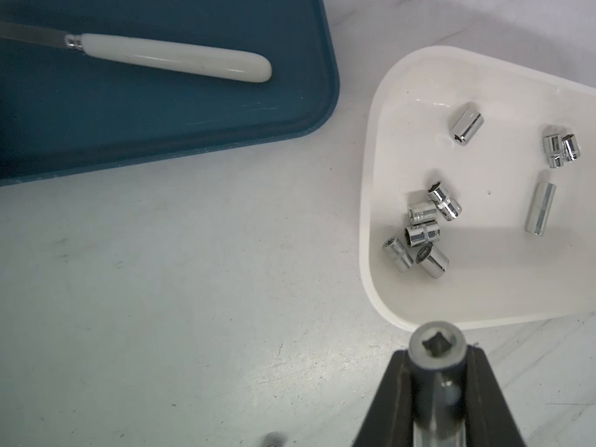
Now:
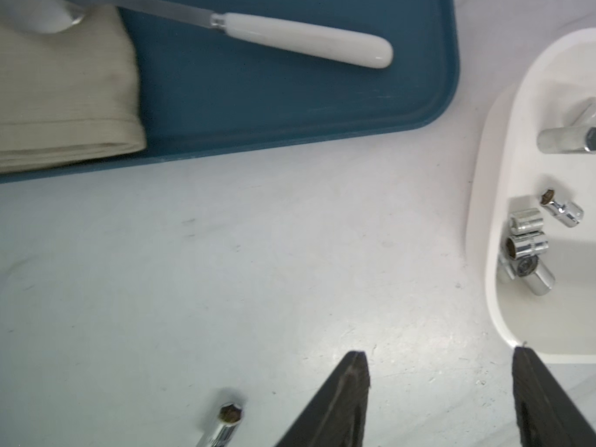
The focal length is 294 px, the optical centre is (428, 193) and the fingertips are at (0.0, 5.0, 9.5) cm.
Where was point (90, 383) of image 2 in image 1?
out of view
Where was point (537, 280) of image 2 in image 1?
[432, 264]
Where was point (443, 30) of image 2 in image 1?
[321, 46]
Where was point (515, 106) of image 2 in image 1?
[382, 113]
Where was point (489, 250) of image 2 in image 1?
[361, 245]
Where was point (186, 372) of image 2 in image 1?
[67, 398]
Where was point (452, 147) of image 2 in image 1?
[344, 152]
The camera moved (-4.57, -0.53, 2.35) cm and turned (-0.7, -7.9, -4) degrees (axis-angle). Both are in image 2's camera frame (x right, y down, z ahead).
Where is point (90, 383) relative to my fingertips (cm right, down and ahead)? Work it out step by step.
In image 1: out of view, so can't triangulate
Estimated depth ≈ 16.1 cm
Right of the camera ≈ -18.6 cm
Down from the camera ≈ 9.8 cm
From the fingertips = (right, down, depth) - fingertips = (-18.6, 9.8, 16.1) - (0.0, 5.0, 9.5) = (-18.6, 4.8, 6.6) cm
Between the fingers? no
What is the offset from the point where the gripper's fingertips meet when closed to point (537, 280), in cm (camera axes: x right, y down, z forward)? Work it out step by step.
In image 1: (432, 264)
Lens distortion: small
With the camera's turn undone = (432, 264) rotated by (0.7, 7.9, 4) degrees = (468, 262)
Disparity in x = 468 - 537 = -69 px
Pixels from centre = 468 - 428 = 40 px
Depth = (focal length × move right - pixels from centre × move ahead) / disparity = (294 × (-4.57) - 40 × 2.35) / (-69) = (-1343.58 - 94) / (-69) = -1437.58 / (-69) = 20.8 cm
Right of the camera ≈ 7.6 cm
Down from the camera ≈ 5.7 cm
From the fingertips = (right, down, depth) - fingertips = (7.6, 5.7, 20.8) - (0.0, 5.0, 9.5) = (7.6, 0.7, 11.3) cm
Between the fingers? no
